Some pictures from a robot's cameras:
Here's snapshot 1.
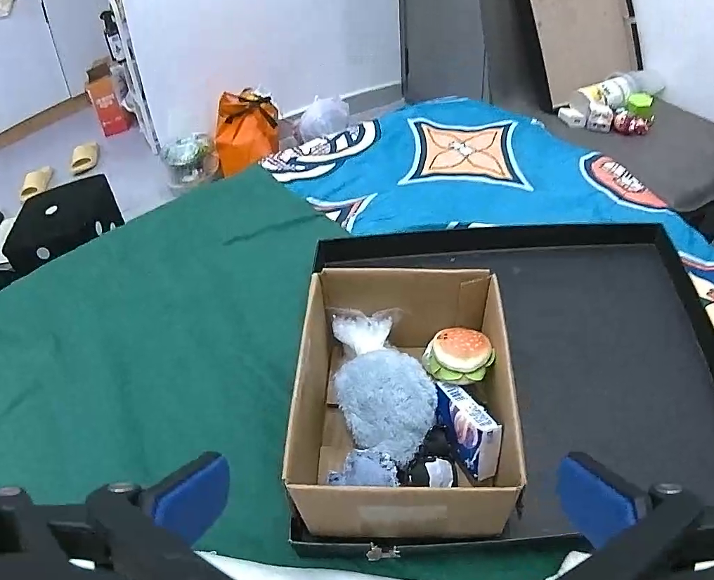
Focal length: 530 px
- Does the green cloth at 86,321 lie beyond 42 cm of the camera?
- Yes
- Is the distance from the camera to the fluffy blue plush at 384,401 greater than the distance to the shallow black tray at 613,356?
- No
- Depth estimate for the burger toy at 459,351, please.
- About 38.6 cm from the camera.
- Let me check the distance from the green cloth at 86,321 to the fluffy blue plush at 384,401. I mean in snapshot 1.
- About 41.5 cm, straight-line.
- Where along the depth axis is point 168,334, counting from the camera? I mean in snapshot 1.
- Depth: 54.9 cm.
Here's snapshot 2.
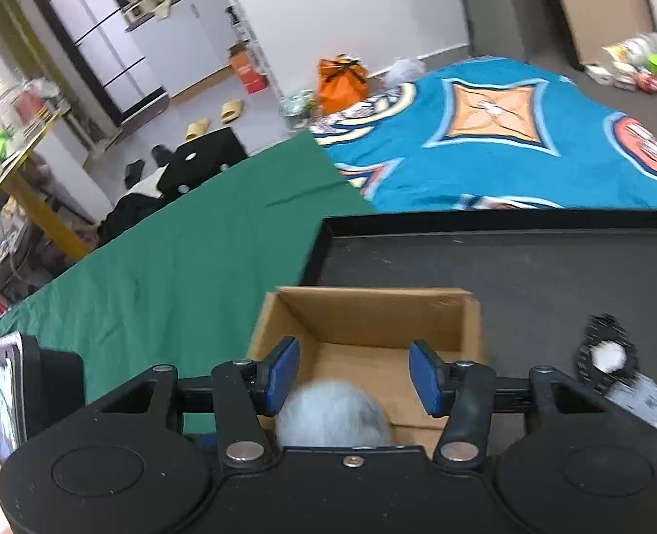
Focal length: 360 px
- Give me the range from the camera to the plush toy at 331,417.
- Roughly 22.2 cm from the viewpoint.
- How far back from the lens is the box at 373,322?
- Looks like 27.5 cm.
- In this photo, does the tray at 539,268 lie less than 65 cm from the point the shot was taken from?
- Yes
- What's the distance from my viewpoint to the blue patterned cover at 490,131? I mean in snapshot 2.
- The blue patterned cover at 490,131 sits about 43.6 cm away.
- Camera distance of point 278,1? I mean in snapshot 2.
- 114.9 cm, roughly.
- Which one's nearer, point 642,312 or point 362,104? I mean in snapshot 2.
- Looks like point 642,312.
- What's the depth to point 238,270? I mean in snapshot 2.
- 46.4 cm or so.
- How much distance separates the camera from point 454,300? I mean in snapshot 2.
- The depth is 22.2 cm.
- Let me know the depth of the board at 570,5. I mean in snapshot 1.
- The board at 570,5 sits about 87.6 cm away.
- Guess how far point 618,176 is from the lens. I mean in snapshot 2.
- I'd estimate 31.5 cm.
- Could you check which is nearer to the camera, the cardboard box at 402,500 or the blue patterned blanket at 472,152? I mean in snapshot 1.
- It's the cardboard box.
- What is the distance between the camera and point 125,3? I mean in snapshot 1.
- Roughly 129.6 cm from the viewpoint.
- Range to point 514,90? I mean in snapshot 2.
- Somewhere near 46.1 cm.
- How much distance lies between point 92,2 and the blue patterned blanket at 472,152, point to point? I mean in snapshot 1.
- 225.5 cm
